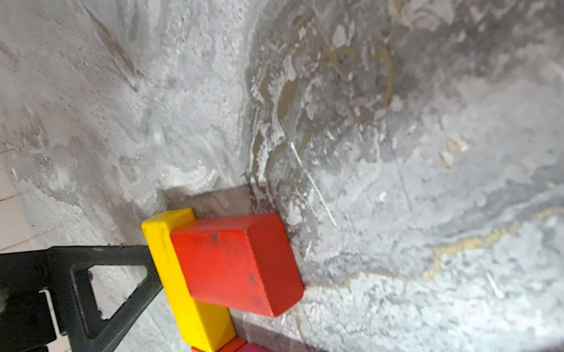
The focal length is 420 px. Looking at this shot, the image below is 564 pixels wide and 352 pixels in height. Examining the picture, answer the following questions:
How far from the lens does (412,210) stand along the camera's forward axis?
9.9cm

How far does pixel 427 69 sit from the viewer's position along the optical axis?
0.084 meters

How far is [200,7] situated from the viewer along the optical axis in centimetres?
13.7

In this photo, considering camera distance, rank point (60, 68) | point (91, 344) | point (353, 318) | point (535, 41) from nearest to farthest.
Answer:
1. point (535, 41)
2. point (353, 318)
3. point (91, 344)
4. point (60, 68)

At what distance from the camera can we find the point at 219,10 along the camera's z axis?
0.426 feet

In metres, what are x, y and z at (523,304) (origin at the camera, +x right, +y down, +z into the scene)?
(0.051, 0.025, 0.085)

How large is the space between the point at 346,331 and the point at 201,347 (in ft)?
0.286

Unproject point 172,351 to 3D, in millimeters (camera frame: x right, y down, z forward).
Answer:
(-70, 106, 277)

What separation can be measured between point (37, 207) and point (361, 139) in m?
0.474

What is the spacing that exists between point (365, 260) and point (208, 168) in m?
0.076

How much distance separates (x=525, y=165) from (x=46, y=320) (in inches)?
9.53

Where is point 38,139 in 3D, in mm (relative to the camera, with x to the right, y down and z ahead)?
(-207, -29, 369)

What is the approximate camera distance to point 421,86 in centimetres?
8.7

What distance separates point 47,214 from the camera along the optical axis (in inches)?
17.60

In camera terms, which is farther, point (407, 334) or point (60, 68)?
point (60, 68)

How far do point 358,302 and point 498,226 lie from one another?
0.053 meters

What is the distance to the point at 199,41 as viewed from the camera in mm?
143

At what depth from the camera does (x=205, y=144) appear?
0.162 meters

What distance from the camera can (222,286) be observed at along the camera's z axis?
6.04 inches

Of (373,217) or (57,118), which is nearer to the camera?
(373,217)

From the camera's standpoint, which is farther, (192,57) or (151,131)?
(151,131)

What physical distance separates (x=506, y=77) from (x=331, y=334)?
0.098 meters

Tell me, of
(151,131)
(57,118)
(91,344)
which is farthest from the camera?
(57,118)
